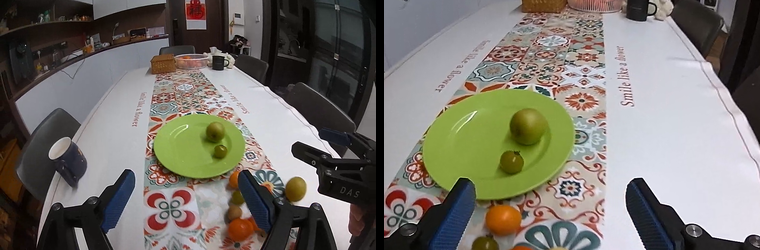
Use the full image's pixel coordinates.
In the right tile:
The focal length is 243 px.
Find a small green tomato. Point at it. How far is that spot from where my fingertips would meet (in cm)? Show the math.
Where the fingertips would meet: at (552, 181), depth ≈ 12.9 cm
Small green tomato: at (511, 161), depth ≈ 28.7 cm
Forward = object depth - fingertip depth = 28.7 - 12.9 = 15.8 cm
Right of the fingertips ≈ -4.9 cm
Down from the fingertips ≈ 2.0 cm
Straight-line distance = sqrt(forward^2 + right^2 + down^2) = sqrt(15.8^2 + (-4.9)^2 + 2.0^2) = 16.7 cm
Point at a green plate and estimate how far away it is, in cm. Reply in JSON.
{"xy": [469, 146], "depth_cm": 34.0}
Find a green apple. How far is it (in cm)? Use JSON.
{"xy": [528, 126], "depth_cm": 32.3}
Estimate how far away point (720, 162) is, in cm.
30.1
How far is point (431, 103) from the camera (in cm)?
43.8
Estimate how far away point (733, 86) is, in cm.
162.8
